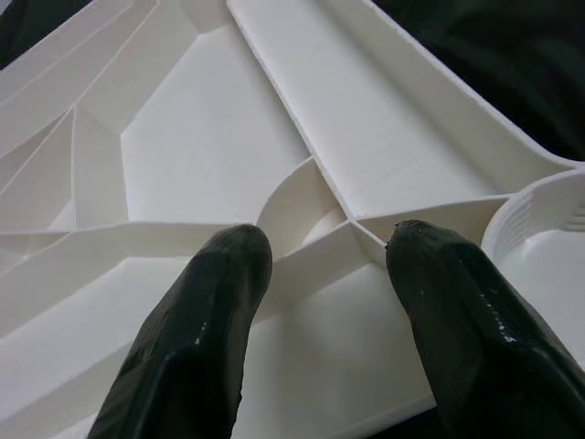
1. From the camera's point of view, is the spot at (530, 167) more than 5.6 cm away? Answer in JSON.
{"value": true}
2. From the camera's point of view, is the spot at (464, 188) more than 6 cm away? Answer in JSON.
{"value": true}
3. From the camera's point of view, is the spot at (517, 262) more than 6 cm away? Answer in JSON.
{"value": true}
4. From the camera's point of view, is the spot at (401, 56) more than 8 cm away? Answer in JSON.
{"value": true}
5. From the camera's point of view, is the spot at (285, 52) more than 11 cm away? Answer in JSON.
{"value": true}
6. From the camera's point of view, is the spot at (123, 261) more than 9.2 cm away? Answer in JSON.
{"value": true}
